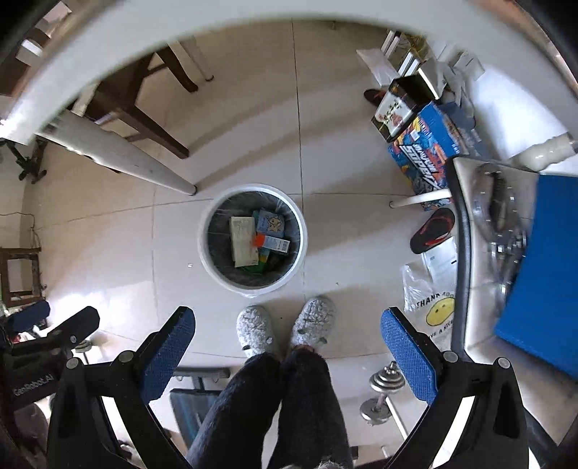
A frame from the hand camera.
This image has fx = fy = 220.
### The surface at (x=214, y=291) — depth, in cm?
It's 75 centimetres away.

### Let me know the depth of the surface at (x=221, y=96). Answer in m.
Depth: 0.76 metres.

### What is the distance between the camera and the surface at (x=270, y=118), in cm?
Approximately 75 centimetres.

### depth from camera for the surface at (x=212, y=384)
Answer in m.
The depth is 0.73 metres.

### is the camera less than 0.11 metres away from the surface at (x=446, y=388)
yes

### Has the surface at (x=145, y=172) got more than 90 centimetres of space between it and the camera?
no

